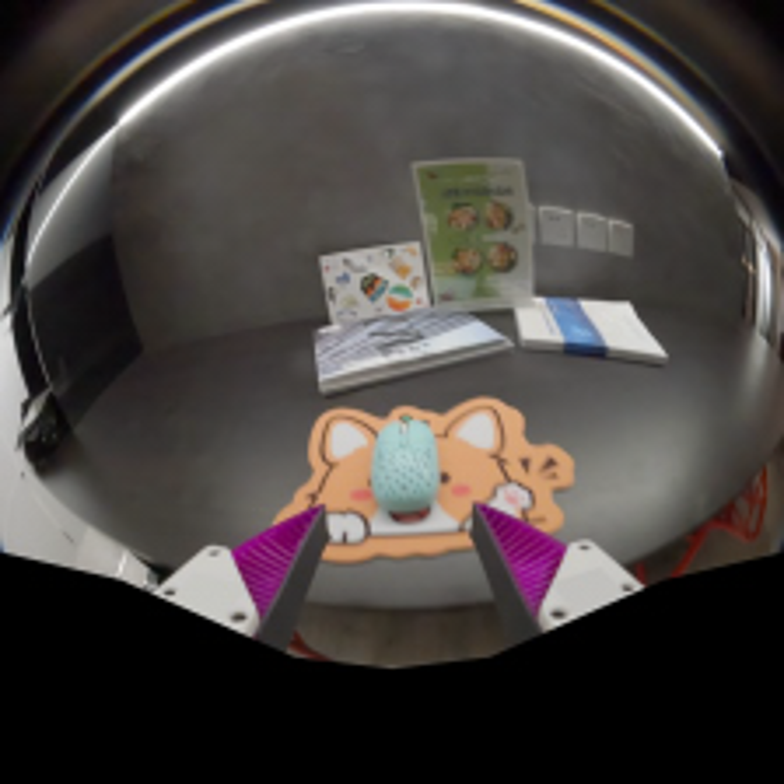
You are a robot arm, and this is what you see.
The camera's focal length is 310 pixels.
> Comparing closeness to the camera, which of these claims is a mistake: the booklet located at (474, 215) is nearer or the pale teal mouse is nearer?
The booklet is nearer.
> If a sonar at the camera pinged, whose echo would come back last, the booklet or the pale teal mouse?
The booklet.
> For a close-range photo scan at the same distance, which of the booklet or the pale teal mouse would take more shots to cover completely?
The booklet.
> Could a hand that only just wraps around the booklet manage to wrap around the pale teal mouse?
Yes.
